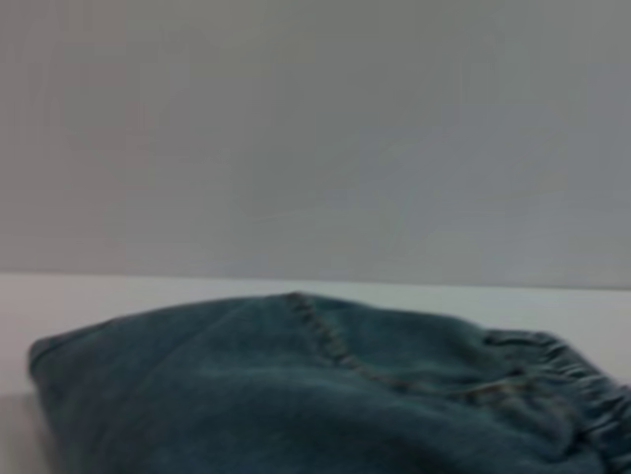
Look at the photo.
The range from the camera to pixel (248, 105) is 391 mm.
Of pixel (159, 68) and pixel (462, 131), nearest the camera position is pixel (159, 68).
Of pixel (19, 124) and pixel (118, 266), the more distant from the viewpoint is pixel (118, 266).
